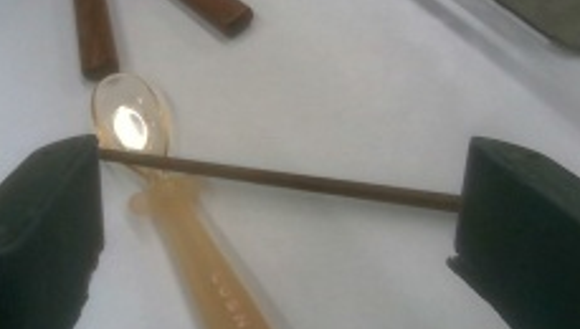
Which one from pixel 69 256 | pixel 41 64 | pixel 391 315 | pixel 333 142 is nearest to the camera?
pixel 69 256

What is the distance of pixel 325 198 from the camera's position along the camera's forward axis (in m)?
0.203

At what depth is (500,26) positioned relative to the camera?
240 millimetres

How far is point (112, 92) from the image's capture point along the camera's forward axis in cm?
22.8

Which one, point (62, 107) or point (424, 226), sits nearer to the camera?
point (424, 226)

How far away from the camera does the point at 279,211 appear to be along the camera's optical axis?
0.201m

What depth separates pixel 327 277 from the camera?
0.619 feet

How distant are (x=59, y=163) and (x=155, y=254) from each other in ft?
0.377

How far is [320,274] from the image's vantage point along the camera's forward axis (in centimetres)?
18.9

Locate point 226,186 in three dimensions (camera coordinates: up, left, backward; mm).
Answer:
(-8, 24, -206)

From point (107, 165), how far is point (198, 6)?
8.4cm

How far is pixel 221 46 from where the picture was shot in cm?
24.0

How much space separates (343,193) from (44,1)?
177mm

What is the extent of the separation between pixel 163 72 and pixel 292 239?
9.4 centimetres

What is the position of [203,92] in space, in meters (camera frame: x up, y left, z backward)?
(0.030, 0.036, -0.228)

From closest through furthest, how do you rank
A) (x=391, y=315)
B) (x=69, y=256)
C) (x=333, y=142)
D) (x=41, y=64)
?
(x=69, y=256) → (x=391, y=315) → (x=333, y=142) → (x=41, y=64)

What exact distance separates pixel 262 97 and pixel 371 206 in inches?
2.48

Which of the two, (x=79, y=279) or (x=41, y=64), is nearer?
(x=79, y=279)

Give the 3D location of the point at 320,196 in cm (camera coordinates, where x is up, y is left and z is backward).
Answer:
(-1.1, -1.0, -20.3)

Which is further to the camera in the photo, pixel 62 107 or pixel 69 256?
pixel 62 107

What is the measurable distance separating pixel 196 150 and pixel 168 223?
3.4 cm

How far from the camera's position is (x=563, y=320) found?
0.080 meters

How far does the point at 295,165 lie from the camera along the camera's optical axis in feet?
0.688
